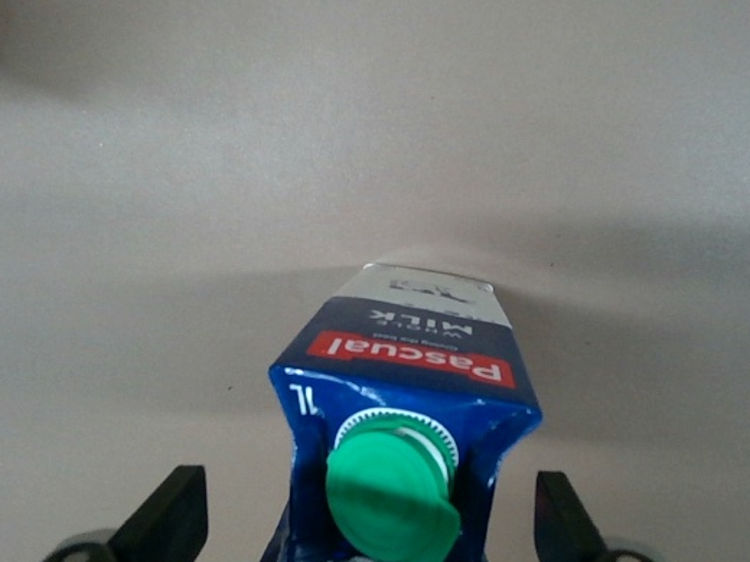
Q: I want to know how far the milk located at (x=398, y=479) is from the camera. Give it in inches.
A: 5.1 inches
Q: The milk located at (x=398, y=479): lateral and vertical shift needed to align the TCP? Give it in inches.
A: 0.3 inches right, 0.8 inches up
